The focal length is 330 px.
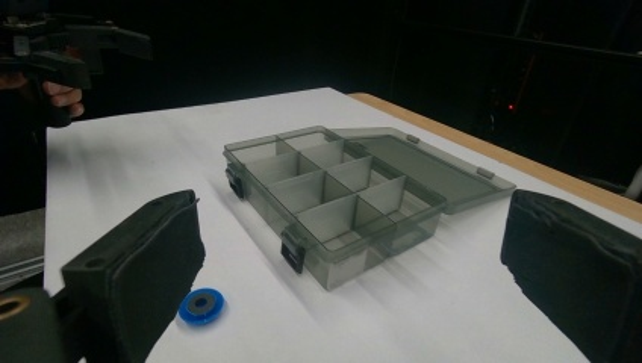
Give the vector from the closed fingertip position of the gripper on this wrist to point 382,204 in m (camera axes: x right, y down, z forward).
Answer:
(0.051, 0.016, 0.205)

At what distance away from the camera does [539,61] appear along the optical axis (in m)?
1.60

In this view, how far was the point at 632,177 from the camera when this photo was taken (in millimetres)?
1407

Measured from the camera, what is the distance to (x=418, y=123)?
0.61m

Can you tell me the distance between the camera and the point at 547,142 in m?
1.63

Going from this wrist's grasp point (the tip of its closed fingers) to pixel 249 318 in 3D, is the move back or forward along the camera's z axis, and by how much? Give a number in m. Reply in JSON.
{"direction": "forward", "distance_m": 0.111}

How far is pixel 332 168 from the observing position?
12.83 inches

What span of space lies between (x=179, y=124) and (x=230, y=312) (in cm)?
36.8

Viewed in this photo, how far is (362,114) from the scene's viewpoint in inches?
23.53

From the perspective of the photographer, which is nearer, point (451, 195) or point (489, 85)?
point (451, 195)

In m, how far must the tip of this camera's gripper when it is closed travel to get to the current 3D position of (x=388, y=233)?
0.14

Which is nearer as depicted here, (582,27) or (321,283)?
(321,283)

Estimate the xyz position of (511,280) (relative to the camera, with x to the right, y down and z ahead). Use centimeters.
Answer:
(15.5, 8.1, 26.6)

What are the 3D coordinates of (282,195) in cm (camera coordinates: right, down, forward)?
(-3.5, 1.3, 30.4)

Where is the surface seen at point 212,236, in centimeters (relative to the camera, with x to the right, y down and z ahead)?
(-9.5, 4.9, 29.1)

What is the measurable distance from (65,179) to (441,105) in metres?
1.50

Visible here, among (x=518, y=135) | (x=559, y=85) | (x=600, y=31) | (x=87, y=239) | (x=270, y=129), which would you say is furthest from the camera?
(x=518, y=135)

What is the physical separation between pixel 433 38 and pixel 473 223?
1353mm

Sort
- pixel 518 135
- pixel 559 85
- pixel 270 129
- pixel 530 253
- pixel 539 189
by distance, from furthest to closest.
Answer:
pixel 518 135
pixel 559 85
pixel 270 129
pixel 539 189
pixel 530 253

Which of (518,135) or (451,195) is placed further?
(518,135)

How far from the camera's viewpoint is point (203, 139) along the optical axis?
466mm

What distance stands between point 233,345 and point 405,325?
0.373 ft

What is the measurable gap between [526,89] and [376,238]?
184.9 centimetres

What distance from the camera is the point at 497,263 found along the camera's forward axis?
0.924 feet

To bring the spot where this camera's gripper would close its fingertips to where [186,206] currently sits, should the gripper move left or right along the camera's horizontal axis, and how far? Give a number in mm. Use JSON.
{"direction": "left", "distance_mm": 42}

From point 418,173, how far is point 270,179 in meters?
0.18

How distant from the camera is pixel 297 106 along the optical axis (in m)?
0.61
